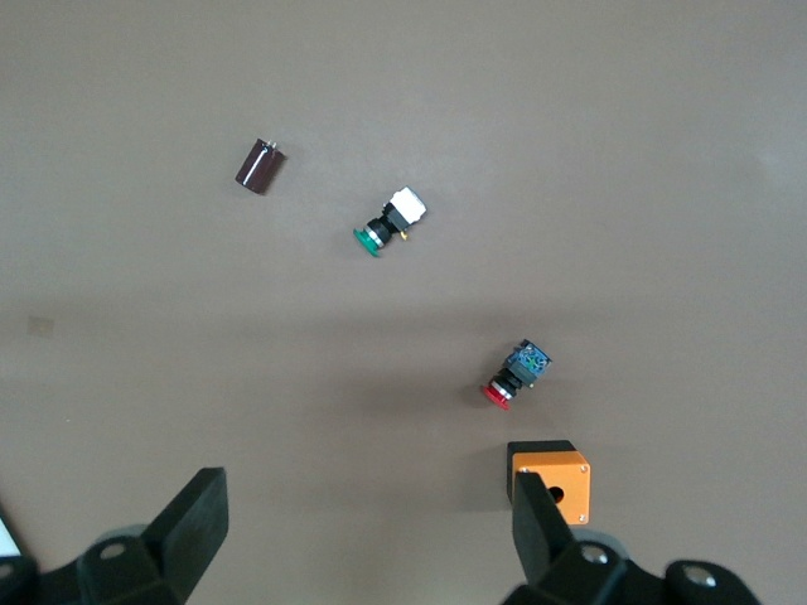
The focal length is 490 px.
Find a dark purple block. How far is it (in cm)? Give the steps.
Position in the image: (261, 164)
Opposite edges: (247, 188), (274, 144)
Size in the image = √((274 − 247)² + (188 − 144)²) = 52 px
True size ≈ 5.4 cm
Depth = focal length × true size / size in the image = 490 × 5.4 / 52 = 50.9 cm
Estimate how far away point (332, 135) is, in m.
0.530
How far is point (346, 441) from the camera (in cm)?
58.1
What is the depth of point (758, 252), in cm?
54.8
